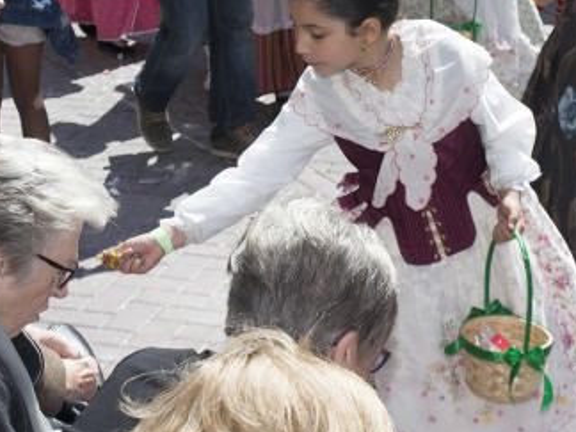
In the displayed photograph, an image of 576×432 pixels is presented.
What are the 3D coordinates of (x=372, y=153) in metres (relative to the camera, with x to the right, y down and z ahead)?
(0.21, -0.16, 4.20)

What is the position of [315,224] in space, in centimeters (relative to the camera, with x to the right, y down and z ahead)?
(5, 1, 281)

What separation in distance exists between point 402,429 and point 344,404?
2.27 meters

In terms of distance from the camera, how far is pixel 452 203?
164 inches

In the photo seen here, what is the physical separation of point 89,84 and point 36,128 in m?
1.66

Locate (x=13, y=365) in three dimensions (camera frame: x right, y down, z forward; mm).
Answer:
(-452, 246, 2845)

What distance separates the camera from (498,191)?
419cm

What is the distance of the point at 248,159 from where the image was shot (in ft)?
13.6

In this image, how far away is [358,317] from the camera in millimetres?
2768

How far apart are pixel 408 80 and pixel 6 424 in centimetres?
170

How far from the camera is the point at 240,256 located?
284 cm

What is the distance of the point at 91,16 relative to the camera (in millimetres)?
9043

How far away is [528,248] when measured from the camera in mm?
4235

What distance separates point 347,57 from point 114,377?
5.53 ft

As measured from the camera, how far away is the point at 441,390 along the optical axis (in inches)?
165

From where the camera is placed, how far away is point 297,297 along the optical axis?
275 centimetres

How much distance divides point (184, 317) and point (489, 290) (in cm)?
200
